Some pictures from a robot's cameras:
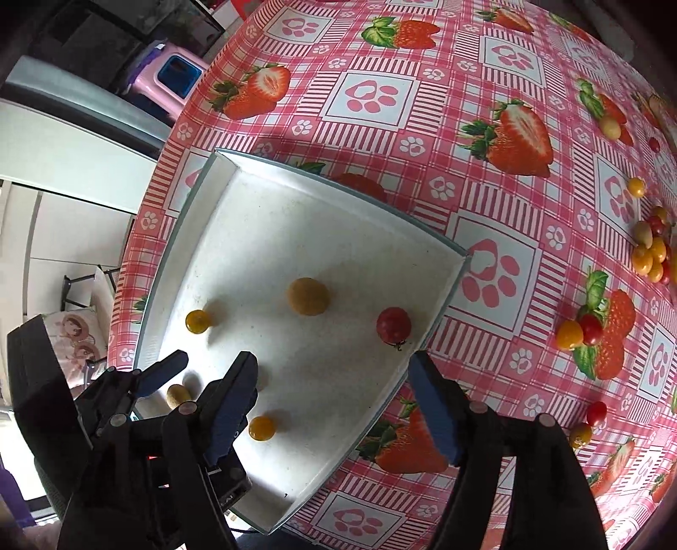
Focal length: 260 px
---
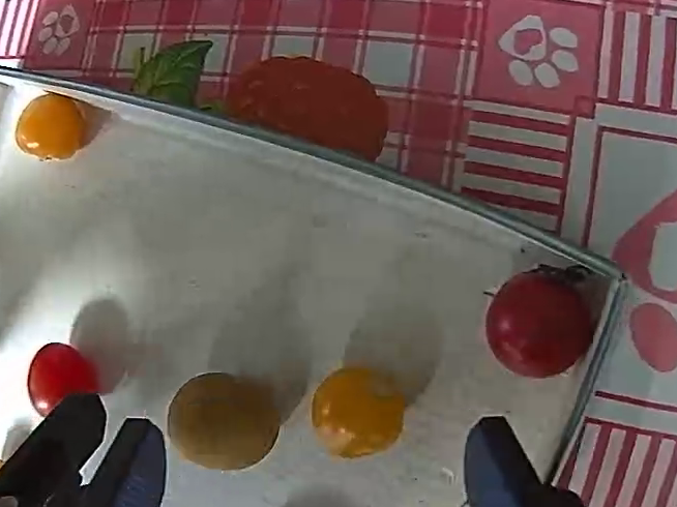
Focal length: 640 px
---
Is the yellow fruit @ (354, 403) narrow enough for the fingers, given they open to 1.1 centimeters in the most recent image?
no
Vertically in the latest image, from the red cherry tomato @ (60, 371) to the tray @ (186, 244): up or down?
up
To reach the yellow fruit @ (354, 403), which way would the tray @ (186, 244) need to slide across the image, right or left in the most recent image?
right
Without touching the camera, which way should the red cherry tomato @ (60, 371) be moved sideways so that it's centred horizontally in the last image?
right
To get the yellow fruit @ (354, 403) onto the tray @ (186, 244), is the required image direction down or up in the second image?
up
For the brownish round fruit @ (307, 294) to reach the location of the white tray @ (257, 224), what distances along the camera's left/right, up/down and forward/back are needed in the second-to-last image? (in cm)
left 4.5 centimeters / up 5.6 centimeters / forward 3.8 centimeters
